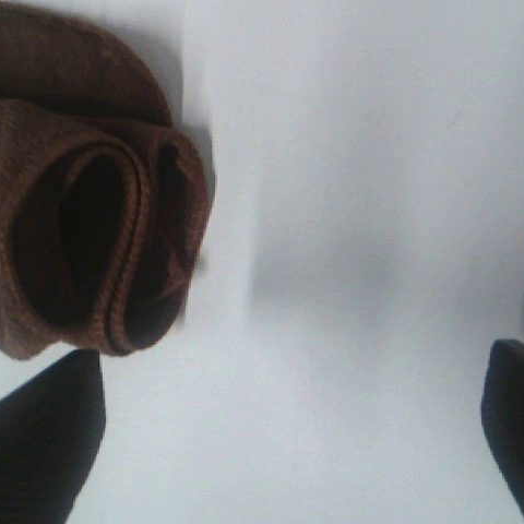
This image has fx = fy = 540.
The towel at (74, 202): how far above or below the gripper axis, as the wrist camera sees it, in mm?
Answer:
28 millimetres up
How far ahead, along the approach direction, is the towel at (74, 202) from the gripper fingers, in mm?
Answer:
about 48 millimetres
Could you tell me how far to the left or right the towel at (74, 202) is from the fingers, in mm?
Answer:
60 millimetres left
